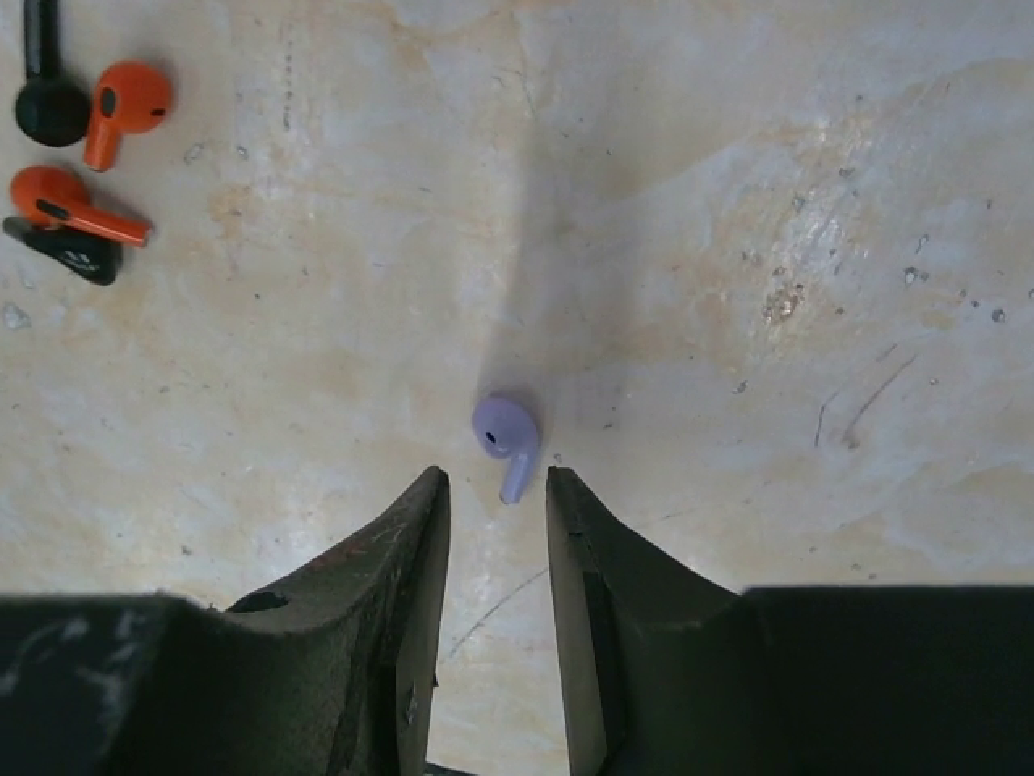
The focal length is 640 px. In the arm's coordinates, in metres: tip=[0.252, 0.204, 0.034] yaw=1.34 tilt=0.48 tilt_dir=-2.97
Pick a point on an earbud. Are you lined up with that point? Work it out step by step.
Earbud: at (504, 427)
Where the gripper would land: (516, 440)
Offset right in the picture ≈ -0.003 m
Offset up in the picture ≈ 0.003 m
Picture right, in the arm's axes = (cos(yaw), sin(yaw)) = (cos(1.34), sin(1.34)) = (0.229, 0.973)
Picture up, in the arm's axes = (-sin(yaw), cos(yaw)) = (-0.973, 0.229)
Move = offset right * picture right + offset up * picture up = -0.003 * (0.229, 0.973) + 0.003 * (-0.973, 0.229) = (-0.004, -0.002) m
Target = tip + move = (0.252, 0.204) + (-0.004, -0.002) = (0.248, 0.202) m
Distance to move = sqrt((-0.004)^2 + (-0.002)^2) = 0.004 m
Lined up (within 0.02 m)? 0.004 < 0.02, so yes
